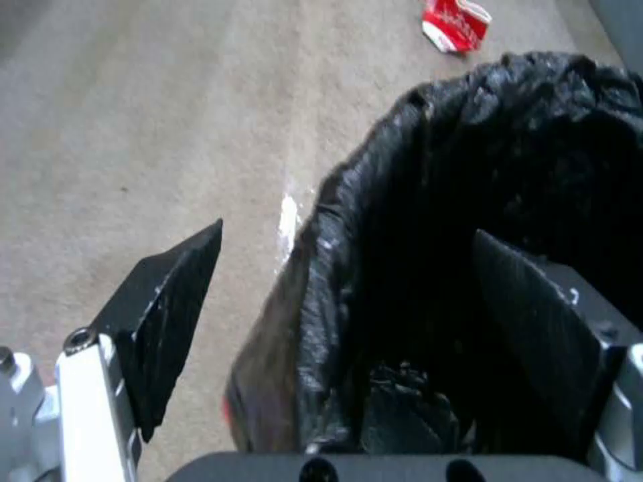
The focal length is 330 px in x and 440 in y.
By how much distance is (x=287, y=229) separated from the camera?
450 mm

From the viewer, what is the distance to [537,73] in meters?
0.167

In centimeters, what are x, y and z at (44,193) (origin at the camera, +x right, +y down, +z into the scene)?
(-35.5, -4.5, 41.6)

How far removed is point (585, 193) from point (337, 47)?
543 millimetres

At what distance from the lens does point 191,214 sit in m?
0.438

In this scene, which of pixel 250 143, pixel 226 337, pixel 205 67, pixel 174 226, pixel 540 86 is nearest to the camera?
pixel 540 86

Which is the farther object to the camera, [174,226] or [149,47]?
[149,47]

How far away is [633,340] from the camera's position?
71 millimetres

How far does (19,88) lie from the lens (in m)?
0.481

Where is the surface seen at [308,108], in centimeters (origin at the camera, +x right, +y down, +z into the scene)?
(-2.1, -16.8, 55.5)

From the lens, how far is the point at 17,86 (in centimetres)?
48.1

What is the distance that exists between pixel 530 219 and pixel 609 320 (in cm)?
14.0

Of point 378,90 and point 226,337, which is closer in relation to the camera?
point 226,337

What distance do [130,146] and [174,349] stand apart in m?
0.458

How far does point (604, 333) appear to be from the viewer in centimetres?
7.4

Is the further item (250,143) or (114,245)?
(250,143)

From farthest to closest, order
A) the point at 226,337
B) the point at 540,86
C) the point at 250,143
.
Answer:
the point at 250,143 → the point at 226,337 → the point at 540,86

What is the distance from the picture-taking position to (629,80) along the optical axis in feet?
0.515

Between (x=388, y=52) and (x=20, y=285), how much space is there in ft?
2.122

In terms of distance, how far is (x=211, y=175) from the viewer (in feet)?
1.544

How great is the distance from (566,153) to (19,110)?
2.114 ft

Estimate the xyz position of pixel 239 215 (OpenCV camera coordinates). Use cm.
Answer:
(-11.1, -2.5, 44.9)

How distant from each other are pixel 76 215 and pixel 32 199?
2.30 inches
